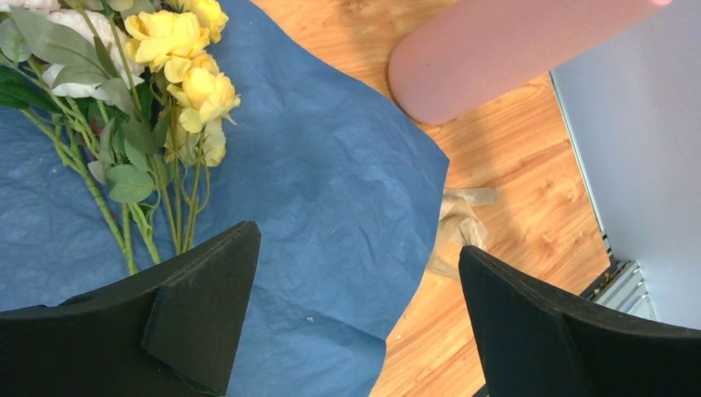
Going sideways from the left border of the picture to the stem @ 125,222, would the path cross the tan ribbon @ 460,227's horizontal position?
No.

Which way does the stem @ 125,222 slide in the picture if it's pulled away from the tan ribbon @ 460,227, right or left?
Left.

